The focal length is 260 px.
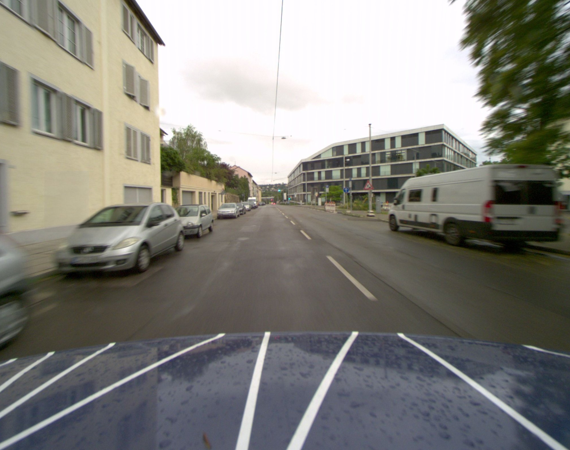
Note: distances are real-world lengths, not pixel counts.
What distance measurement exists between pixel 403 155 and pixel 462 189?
67003 millimetres

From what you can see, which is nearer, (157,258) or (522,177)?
(157,258)

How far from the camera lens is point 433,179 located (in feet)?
31.8

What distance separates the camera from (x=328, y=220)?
16.3 m

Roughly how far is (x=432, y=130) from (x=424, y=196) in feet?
212

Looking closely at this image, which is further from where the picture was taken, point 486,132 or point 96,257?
point 486,132

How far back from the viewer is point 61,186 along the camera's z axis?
363 inches

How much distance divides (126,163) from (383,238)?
13.2 metres

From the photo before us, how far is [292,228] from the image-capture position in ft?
38.2

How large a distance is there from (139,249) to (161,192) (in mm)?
13760

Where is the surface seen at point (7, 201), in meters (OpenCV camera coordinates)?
(-8.25, -0.68, 7.10)

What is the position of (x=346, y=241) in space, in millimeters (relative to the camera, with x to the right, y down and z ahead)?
(1911, 502, 8487)

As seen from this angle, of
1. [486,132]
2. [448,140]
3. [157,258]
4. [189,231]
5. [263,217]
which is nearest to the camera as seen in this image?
[157,258]

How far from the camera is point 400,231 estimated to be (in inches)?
442

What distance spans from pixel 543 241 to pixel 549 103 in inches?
161

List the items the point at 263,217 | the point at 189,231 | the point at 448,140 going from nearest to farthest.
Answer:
the point at 189,231 → the point at 263,217 → the point at 448,140

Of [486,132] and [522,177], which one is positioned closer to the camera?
[522,177]

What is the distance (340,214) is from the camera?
2246 cm

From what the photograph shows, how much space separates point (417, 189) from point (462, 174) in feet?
9.78

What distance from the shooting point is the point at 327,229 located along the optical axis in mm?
11408

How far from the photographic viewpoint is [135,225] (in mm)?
6110

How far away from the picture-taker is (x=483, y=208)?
751 centimetres

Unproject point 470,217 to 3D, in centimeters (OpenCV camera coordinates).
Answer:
(543, -26, 805)
